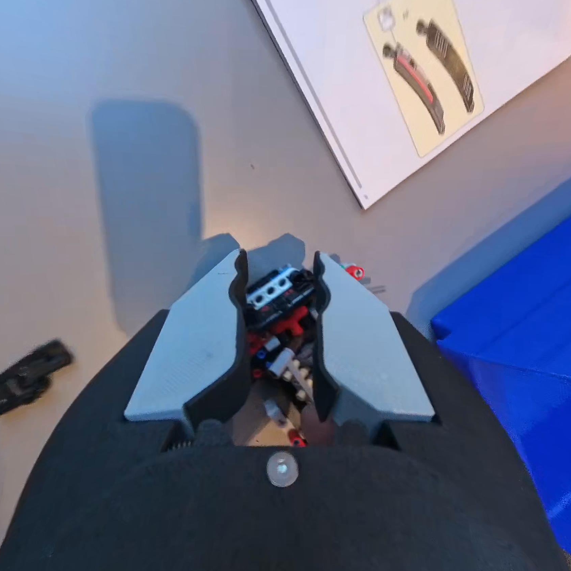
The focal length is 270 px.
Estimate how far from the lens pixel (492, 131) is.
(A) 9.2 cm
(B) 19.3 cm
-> (B)
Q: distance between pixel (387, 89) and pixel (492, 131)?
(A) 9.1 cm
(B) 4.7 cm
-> (A)
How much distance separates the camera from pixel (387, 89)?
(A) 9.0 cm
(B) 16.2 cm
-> (B)
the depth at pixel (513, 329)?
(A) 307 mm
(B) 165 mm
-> (B)
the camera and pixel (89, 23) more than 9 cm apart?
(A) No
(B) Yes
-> (B)
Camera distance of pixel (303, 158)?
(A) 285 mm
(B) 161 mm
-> (B)
